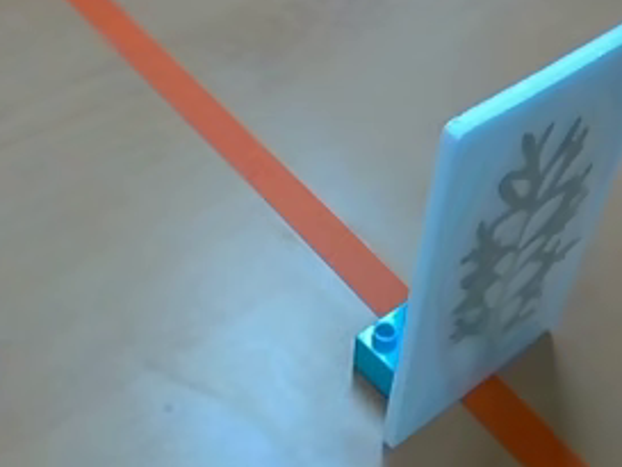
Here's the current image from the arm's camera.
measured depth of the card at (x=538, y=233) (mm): 291
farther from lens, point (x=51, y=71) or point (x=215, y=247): point (x=51, y=71)
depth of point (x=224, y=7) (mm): 478
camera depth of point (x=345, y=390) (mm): 337
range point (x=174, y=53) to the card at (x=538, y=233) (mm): 234
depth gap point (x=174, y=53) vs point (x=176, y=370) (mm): 115
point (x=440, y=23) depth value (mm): 478
